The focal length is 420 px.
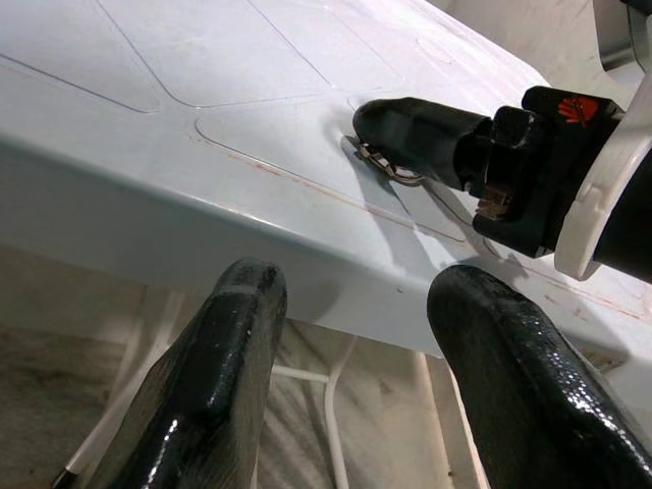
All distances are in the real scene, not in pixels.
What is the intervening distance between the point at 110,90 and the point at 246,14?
15.3 centimetres

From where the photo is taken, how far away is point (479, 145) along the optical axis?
0.511ft

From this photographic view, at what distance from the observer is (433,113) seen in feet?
0.569

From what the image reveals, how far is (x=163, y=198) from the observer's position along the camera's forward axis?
0.396 feet

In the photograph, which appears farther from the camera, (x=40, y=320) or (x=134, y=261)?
(x=40, y=320)

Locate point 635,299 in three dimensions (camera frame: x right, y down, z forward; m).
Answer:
(0.180, 0.030, 0.244)

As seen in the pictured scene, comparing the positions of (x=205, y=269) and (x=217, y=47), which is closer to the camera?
(x=205, y=269)

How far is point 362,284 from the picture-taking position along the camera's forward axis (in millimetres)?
150

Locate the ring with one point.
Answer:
(382, 164)

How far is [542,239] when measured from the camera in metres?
0.157

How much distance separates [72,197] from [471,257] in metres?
0.151

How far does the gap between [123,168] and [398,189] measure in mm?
117

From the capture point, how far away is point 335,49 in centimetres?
29.9

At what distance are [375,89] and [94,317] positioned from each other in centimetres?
83.4

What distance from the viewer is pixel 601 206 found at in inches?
5.15

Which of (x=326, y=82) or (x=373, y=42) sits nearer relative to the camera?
(x=326, y=82)

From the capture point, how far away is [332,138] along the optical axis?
19.5cm

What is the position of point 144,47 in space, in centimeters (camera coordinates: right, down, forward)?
(-7.8, -8.3, 17.0)
